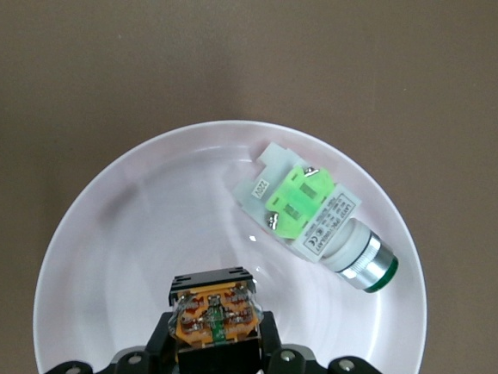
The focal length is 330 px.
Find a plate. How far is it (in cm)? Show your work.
Pixel: (160, 217)
Endpoints: (51, 242), (419, 260)
Size in pixels = √((419 - 51)² + (260 - 242)²) = 368 px
Actual size ≈ 17.4 cm
Distance from the camera = focal length × actual size / size in pixels = 330 × 17.4 / 368 = 15.6 cm
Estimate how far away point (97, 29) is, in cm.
17.0
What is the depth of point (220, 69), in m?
0.18
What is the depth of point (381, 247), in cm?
15.4
